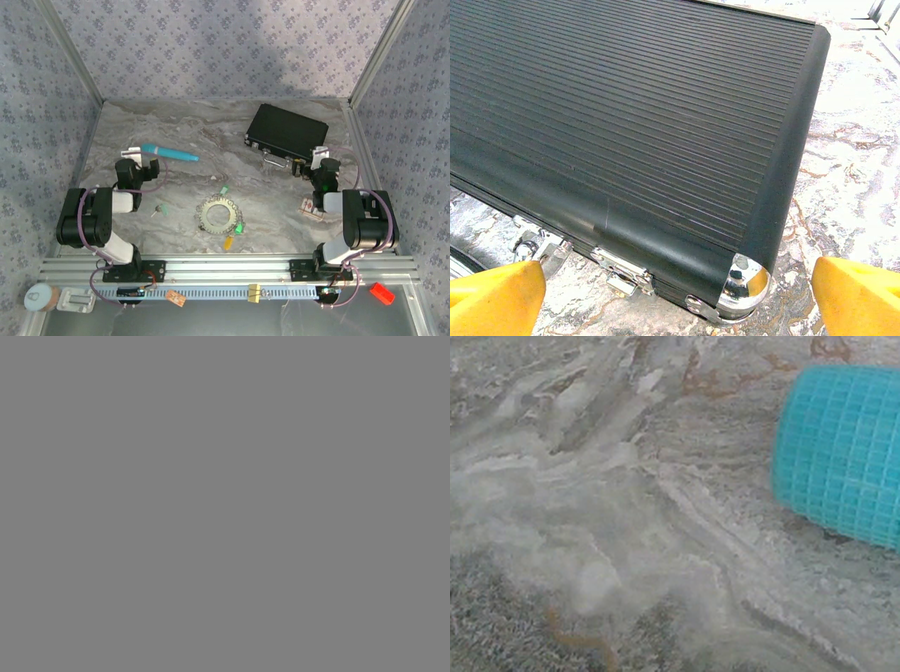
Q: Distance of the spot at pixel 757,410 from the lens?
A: 8.1 inches.
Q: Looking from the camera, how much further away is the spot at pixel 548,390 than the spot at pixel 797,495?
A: 3.0 inches.
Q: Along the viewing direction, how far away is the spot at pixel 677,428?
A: 8.2 inches.
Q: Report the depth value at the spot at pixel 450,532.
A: 7.9 inches.
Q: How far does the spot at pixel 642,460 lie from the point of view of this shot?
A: 8.0 inches.
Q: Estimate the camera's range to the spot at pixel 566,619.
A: 7.0 inches.
